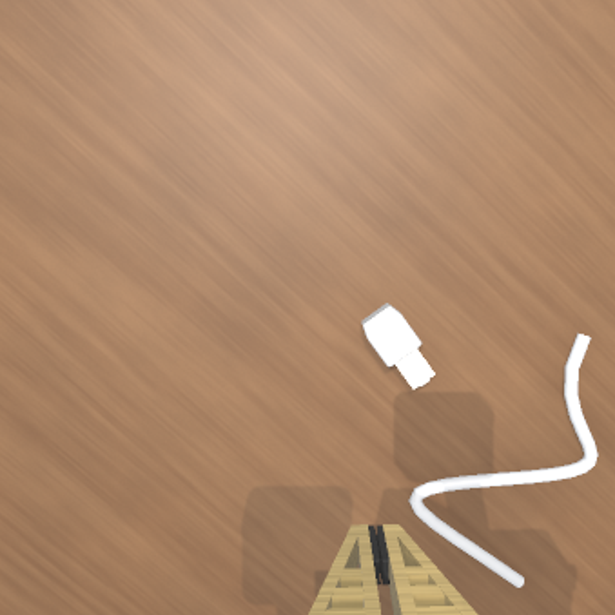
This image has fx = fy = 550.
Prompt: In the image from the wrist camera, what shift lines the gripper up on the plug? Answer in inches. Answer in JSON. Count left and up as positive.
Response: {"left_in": -0.6, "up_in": 1.5}

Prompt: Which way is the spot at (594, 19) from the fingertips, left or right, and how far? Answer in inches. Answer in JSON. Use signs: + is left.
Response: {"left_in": -3.8}

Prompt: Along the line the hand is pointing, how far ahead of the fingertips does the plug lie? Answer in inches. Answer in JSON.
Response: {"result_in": 3.4}

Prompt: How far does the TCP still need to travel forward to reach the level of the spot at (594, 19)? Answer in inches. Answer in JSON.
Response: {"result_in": 3.8}

